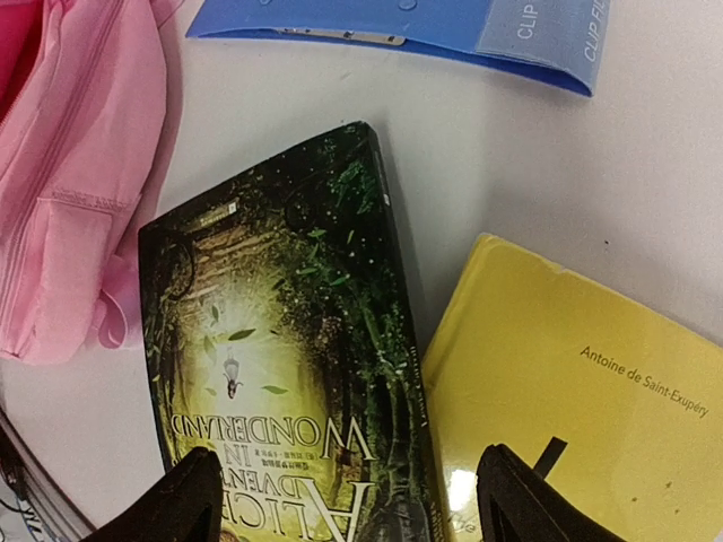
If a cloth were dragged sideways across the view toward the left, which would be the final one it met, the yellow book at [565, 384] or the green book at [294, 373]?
The green book.

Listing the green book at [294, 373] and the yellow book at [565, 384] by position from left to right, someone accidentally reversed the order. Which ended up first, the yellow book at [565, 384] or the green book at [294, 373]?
The yellow book.

